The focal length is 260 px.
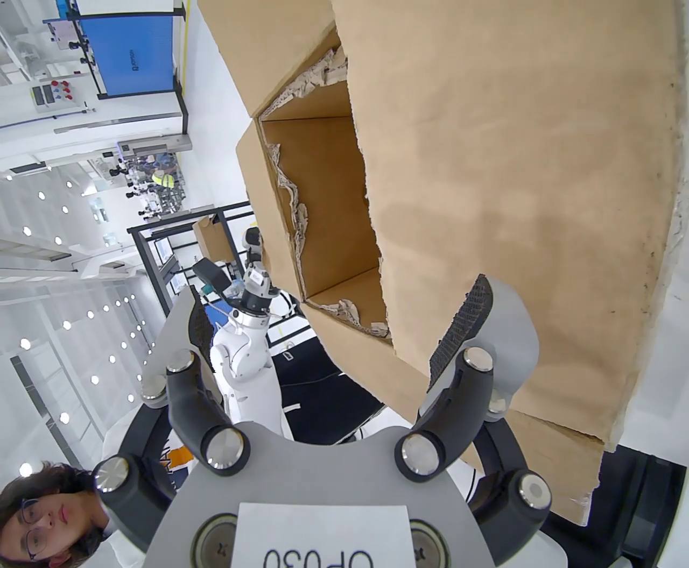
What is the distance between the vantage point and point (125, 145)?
12.333ft

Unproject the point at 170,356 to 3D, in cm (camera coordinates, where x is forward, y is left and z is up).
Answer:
(8.2, 5.1, -2.7)

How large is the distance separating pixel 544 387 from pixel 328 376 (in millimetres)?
672

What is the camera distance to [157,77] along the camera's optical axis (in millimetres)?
3262

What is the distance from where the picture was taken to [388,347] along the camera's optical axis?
8.87 inches

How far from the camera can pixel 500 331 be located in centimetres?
7.4

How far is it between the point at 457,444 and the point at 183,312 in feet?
0.319

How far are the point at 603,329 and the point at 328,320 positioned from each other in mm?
242

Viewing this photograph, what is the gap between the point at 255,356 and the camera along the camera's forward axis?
1.630 ft

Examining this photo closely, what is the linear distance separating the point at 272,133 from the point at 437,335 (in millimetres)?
261

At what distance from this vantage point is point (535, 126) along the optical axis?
0.092 m

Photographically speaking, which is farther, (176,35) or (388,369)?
(176,35)

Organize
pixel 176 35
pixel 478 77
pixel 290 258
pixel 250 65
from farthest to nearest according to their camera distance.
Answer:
pixel 176 35
pixel 290 258
pixel 250 65
pixel 478 77

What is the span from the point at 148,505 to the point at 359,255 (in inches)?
13.11

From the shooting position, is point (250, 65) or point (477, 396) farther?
point (250, 65)

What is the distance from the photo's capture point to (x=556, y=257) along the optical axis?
0.102 meters

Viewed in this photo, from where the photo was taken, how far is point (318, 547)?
0.050m

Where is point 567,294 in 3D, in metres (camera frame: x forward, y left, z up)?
(0.103, -0.102, -0.009)

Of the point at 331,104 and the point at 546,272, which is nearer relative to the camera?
the point at 546,272

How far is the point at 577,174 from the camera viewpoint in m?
0.087

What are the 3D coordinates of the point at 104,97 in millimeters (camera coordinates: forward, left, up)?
(3158, 2908, 2280)

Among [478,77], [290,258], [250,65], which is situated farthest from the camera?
[290,258]

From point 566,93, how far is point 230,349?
1.745 feet
